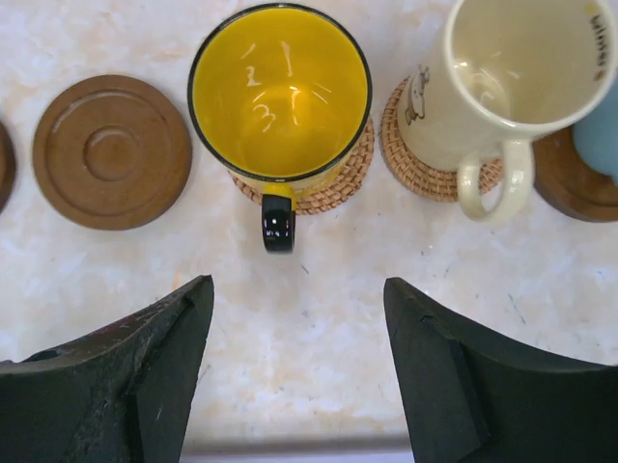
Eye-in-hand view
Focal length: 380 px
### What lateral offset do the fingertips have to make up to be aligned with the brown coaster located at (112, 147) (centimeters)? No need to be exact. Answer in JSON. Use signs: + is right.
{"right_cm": -13}

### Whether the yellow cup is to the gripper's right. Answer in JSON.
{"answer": false}

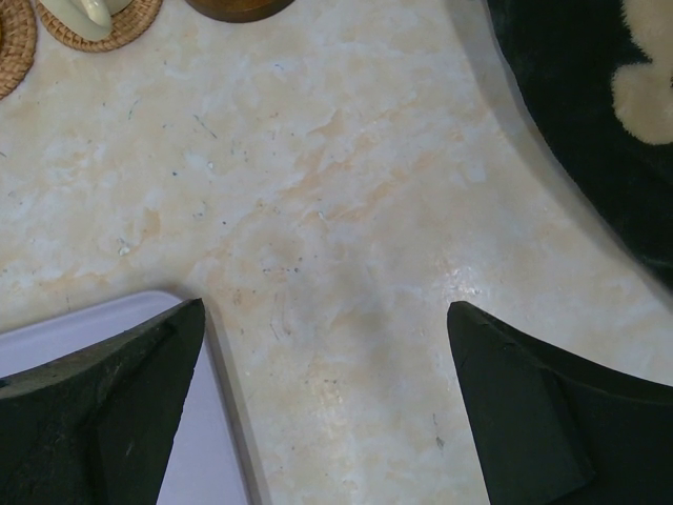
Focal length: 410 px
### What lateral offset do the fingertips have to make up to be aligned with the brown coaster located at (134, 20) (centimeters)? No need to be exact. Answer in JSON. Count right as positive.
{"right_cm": -14}

